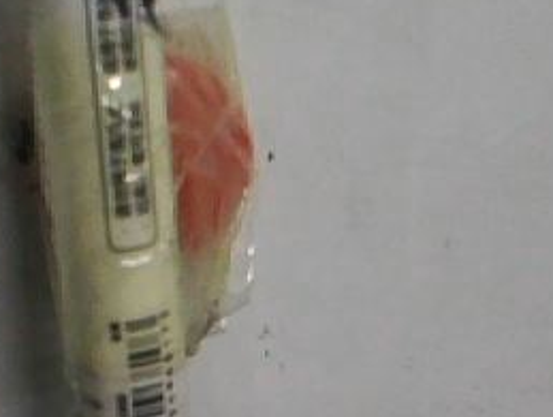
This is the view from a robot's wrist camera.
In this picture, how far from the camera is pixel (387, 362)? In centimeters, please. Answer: 17.5 centimeters
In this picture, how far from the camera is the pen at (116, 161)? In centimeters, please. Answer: 12.1 centimeters
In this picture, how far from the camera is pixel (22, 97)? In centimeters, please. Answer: 14.0 centimeters
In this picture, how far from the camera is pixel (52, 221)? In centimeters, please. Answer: 12.6 centimeters
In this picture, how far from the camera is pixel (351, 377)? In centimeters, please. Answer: 17.3 centimeters
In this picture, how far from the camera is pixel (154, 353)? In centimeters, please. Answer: 12.9 centimeters
